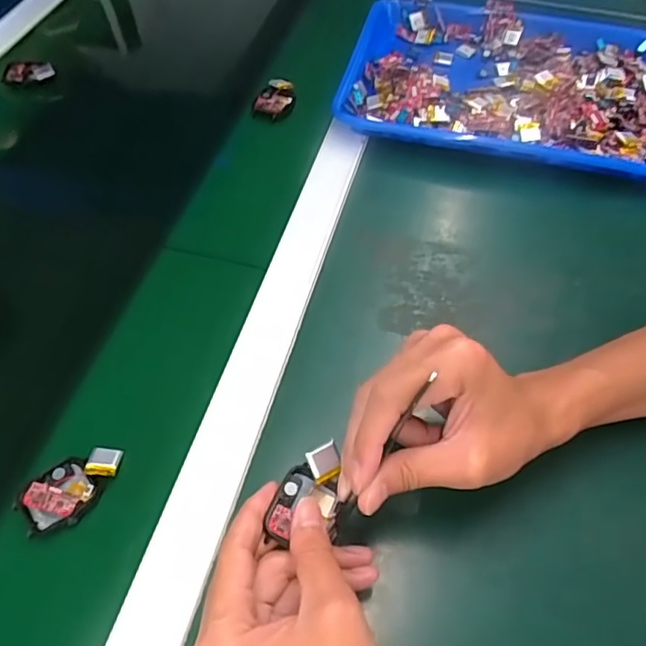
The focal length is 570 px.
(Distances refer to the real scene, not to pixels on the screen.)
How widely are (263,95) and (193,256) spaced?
21.7 centimetres

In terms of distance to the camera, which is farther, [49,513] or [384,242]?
[384,242]

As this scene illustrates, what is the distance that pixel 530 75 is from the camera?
1.940 feet

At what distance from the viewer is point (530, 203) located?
520mm

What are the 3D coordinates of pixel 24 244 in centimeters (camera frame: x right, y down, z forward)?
(-66.6, -17.6, 128.6)

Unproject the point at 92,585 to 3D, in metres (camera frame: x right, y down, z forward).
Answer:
(-0.137, 0.156, 0.341)

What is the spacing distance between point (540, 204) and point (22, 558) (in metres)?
0.49

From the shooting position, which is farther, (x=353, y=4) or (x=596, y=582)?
(x=353, y=4)

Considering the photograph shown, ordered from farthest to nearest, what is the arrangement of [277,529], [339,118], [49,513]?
1. [339,118]
2. [49,513]
3. [277,529]

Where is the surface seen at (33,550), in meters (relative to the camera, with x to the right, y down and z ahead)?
(-0.172, 0.135, 0.342)

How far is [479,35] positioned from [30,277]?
110.1 cm

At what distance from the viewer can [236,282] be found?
1.559ft

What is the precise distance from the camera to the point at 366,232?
492mm

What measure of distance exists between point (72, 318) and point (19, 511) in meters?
1.12

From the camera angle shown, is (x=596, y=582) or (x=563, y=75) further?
(x=563, y=75)

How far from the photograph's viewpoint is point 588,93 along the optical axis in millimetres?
552

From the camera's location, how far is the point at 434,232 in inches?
19.29

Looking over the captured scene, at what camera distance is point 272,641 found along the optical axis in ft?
0.82

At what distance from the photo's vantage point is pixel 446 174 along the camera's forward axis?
556 mm

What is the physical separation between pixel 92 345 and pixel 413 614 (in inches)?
49.51

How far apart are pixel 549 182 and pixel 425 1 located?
28.8 cm

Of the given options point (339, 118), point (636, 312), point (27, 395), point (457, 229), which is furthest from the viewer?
point (27, 395)

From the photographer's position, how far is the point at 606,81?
0.57 meters
